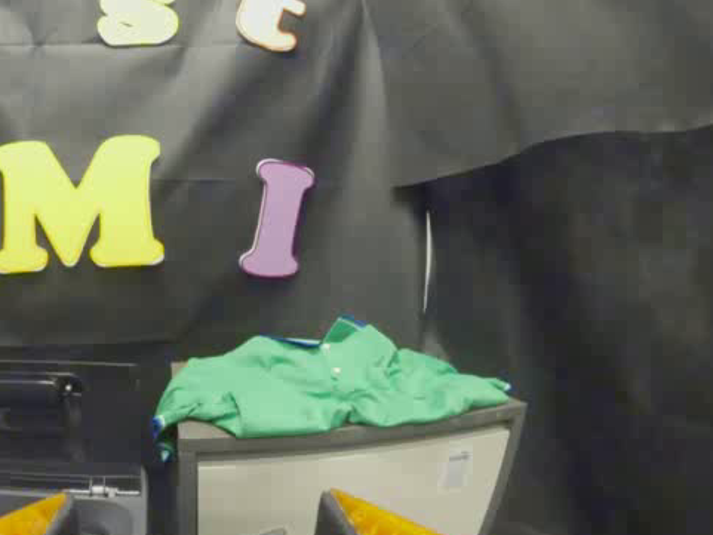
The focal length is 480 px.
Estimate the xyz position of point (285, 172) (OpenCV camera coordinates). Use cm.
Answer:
(-15.1, -24.6, 105.6)

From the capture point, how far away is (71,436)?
0.573 metres

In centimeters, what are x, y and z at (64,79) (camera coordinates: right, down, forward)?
(-58.6, -50.0, 82.2)

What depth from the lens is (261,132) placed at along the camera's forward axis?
3.403 feet

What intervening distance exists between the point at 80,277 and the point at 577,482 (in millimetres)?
1100

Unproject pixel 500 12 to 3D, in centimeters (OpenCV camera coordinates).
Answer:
(31.4, -53.0, 72.6)

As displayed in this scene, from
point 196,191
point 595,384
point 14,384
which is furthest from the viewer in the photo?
point 196,191

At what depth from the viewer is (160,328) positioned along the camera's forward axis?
0.926 metres

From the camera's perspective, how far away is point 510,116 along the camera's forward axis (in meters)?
0.780

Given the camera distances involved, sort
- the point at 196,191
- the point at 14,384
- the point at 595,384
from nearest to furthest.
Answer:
the point at 14,384 → the point at 595,384 → the point at 196,191

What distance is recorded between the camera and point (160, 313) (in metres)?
0.925

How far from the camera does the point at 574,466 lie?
30.38 inches

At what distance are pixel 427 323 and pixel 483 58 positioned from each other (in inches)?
28.60

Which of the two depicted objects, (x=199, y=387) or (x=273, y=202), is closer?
(x=199, y=387)

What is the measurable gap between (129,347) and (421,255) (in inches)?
29.46

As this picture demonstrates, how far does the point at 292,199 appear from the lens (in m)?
1.064

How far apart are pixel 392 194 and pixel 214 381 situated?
810 mm

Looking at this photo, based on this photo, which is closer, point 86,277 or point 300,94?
point 86,277

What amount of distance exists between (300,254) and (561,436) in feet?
2.360

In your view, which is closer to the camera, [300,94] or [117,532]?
[117,532]

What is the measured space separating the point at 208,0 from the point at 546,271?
3.425 feet

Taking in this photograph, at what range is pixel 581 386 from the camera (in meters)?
0.763

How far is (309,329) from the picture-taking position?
3.571ft
